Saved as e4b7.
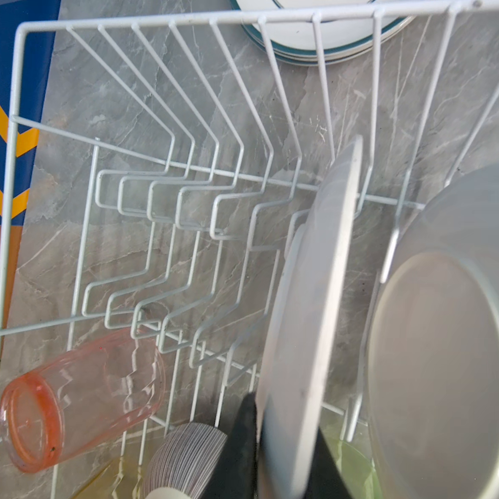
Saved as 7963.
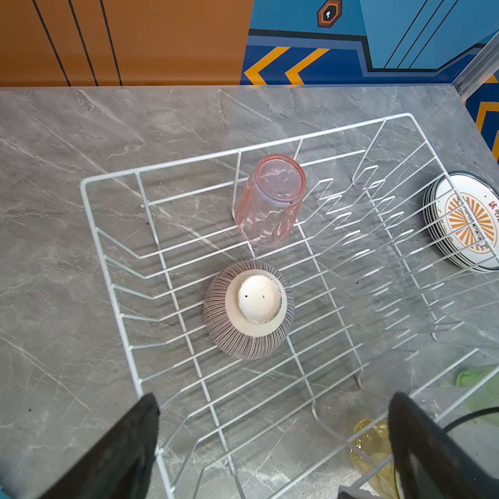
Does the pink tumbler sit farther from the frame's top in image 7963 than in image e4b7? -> No.
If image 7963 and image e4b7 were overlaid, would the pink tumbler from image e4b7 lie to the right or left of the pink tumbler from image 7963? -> Left.
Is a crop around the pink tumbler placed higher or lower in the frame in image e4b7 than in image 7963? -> Lower.
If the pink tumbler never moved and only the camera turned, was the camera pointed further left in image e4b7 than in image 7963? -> No.
